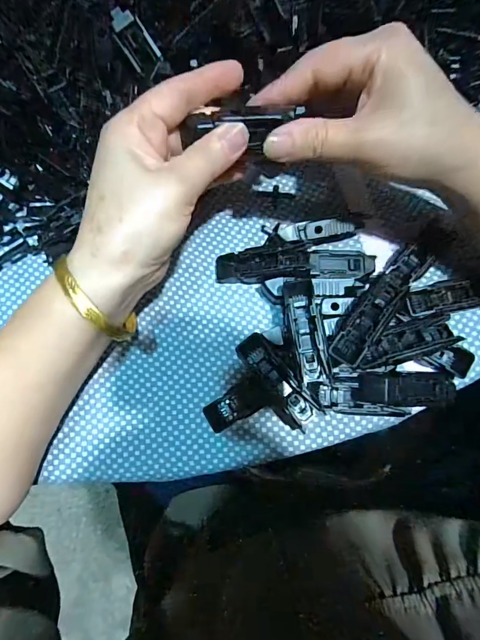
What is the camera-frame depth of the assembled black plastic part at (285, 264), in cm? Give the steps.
Opposite edges: (215, 266), (375, 266)
Physical size across the line of sight ~ 11.1 cm
Size in pixels = 375 - 215 = 160 px
Focal length ~ 380 px
Depth = focal length * physical size / size in pixels = 380 * 11.1 / 160 = 26.4 cm
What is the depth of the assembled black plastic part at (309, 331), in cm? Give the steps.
Opposite edges: (295, 279), (311, 382)
Physical size across the line of sight ~ 6.6 cm
Size in pixels = sqrt((311 - 295)**2 + (382 - 279)**2) = 104 px
Depth = focal length * physical size / size in pixels = 380 * 6.6 / 104 = 24.1 cm
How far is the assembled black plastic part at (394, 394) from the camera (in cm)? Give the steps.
Opposite edges: (316, 393), (456, 393)
Physical size across the line of sight ~ 9.2 cm
Size in pixels = 456 - 316 = 140 px
Depth = focal length * physical size / size in pixels = 380 * 9.2 / 140 = 25.0 cm
